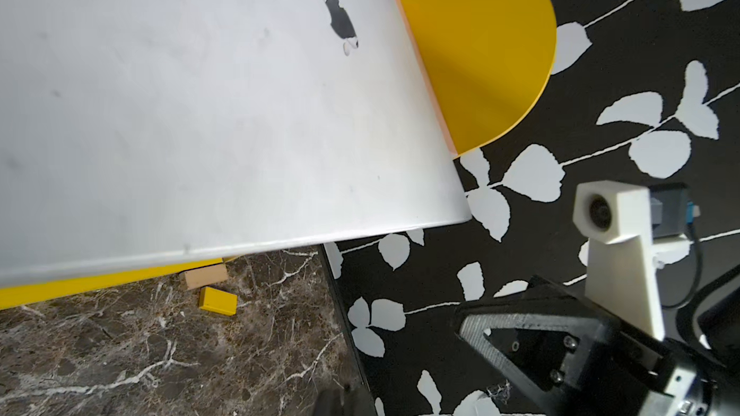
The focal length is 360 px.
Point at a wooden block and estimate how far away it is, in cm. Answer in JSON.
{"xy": [219, 301], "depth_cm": 55.1}
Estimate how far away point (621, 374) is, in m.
0.183
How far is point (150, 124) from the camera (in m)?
0.072
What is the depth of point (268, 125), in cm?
10.6
